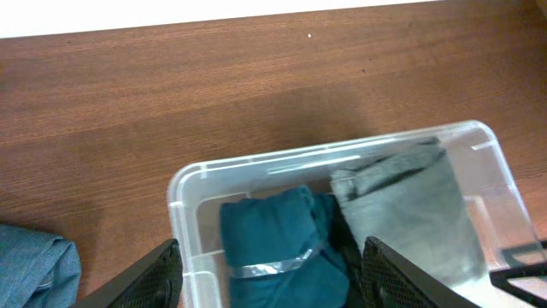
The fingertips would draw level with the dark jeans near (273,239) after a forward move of 151 millimeters.
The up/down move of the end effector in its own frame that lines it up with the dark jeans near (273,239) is 136 millimeters down.
